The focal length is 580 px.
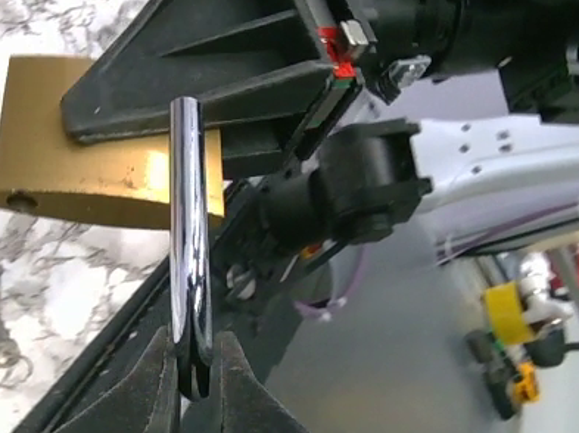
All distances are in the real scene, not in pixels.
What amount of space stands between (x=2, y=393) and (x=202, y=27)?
0.777 feet

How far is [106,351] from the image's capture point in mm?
365

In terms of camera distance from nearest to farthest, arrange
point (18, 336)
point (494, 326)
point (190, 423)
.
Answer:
point (190, 423)
point (18, 336)
point (494, 326)

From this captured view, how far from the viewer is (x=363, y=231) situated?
45.4 centimetres

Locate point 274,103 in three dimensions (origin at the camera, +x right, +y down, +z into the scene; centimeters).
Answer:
(-0.5, -3.4, 18.1)

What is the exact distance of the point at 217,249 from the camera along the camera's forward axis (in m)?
0.471

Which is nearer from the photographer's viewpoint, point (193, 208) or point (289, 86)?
point (193, 208)

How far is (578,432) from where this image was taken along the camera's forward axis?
2.437 metres

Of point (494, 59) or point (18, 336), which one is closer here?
point (494, 59)

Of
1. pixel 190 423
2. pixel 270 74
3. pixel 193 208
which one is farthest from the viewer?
pixel 270 74

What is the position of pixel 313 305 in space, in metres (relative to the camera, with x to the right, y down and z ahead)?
(0.022, 0.086, 0.558)

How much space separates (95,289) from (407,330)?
0.424m

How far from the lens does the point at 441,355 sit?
74.2 cm

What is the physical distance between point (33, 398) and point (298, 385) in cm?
24.9

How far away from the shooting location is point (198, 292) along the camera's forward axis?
0.129 metres

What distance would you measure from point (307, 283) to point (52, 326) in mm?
275

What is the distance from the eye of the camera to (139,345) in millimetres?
386

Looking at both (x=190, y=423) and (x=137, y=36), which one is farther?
(x=137, y=36)

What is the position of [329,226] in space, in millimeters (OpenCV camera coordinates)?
(31, 8, 478)

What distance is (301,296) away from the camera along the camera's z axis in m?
0.544

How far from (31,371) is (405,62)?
261mm

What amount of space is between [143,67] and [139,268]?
25.8 cm

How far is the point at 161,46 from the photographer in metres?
0.178
